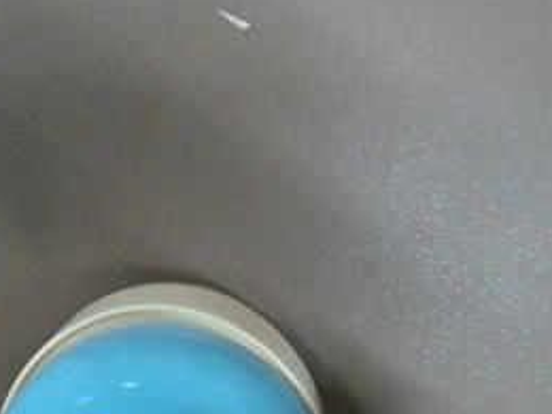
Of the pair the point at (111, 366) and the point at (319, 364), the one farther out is the point at (319, 364).
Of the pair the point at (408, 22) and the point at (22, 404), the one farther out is the point at (408, 22).
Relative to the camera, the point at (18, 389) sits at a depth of 14.4 cm.
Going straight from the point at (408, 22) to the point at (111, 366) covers 8.4 cm.
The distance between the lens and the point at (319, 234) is 15.9 cm.
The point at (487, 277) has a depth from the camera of 16.2 cm.
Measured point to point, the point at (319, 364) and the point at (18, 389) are 5.6 cm apart.
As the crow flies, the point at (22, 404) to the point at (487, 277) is 8.9 cm.
